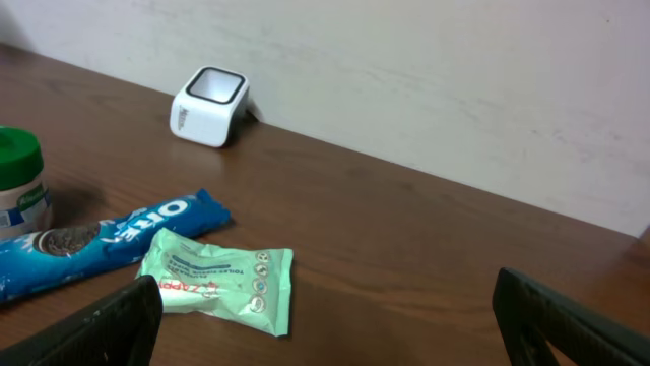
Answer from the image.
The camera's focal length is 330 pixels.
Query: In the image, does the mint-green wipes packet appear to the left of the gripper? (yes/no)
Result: yes
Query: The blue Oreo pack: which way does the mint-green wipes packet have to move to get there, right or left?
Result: left
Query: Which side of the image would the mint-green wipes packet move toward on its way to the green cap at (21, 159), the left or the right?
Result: left
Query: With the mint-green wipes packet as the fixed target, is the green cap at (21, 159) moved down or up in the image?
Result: down
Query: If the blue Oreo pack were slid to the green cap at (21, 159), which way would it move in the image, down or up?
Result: up
